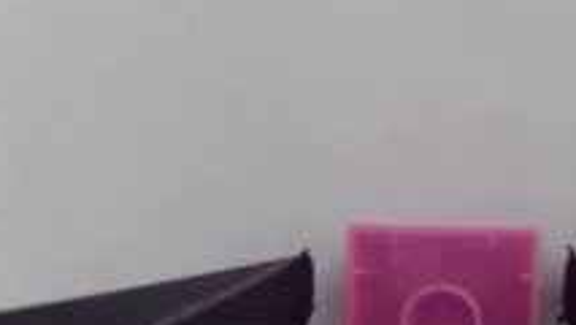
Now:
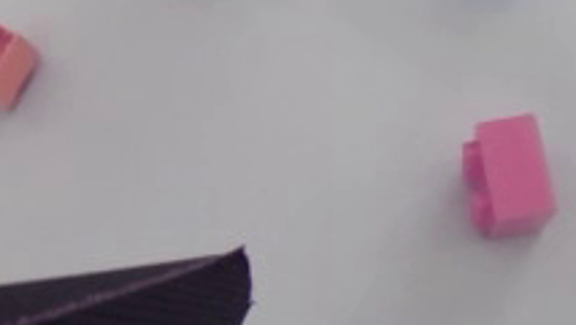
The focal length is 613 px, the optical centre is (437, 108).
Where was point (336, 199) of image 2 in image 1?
out of view
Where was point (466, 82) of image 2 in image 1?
out of view
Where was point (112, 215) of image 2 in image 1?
out of view
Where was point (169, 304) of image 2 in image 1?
on the gripper
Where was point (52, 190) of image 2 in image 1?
out of view
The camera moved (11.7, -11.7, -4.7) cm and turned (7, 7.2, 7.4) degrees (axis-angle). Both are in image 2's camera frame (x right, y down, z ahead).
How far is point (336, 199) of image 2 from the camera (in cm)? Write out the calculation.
In image 1: out of view, so can't triangulate
Depth by eye ~ 21.1 cm
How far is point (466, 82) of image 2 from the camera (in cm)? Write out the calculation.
In image 1: out of view, so can't triangulate
Depth by eye ~ 22.7 cm
